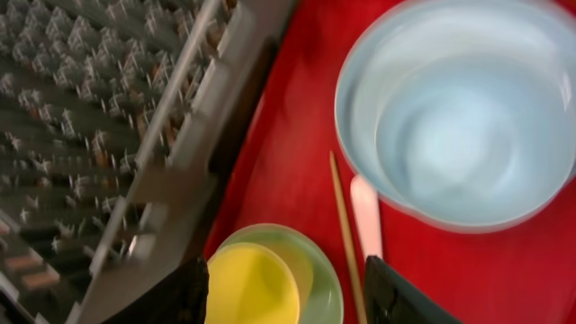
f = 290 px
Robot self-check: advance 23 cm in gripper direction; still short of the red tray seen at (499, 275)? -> nope
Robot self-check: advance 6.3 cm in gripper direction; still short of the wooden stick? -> yep
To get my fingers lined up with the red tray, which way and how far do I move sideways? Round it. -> 17 cm right
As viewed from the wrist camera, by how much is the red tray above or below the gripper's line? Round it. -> 10 cm down
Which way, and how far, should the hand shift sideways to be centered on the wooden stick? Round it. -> 5 cm right
